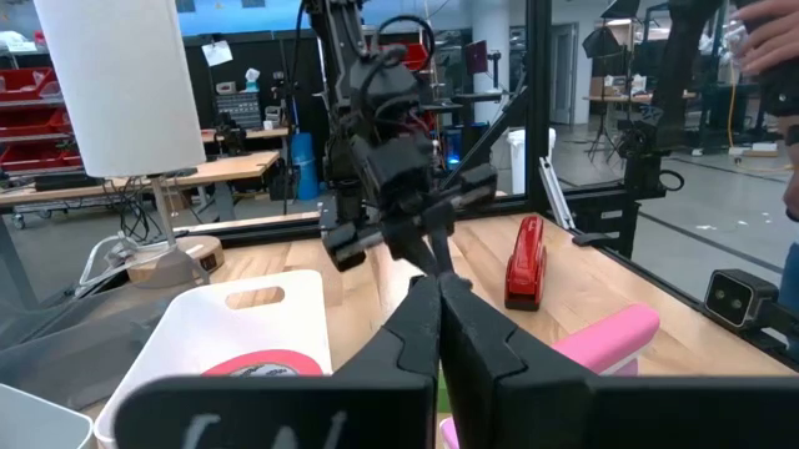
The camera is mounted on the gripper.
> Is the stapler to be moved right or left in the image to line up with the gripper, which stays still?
left
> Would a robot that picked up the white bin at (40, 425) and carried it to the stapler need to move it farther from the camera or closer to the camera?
farther
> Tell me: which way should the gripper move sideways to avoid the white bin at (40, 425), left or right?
right
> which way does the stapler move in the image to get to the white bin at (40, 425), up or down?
down
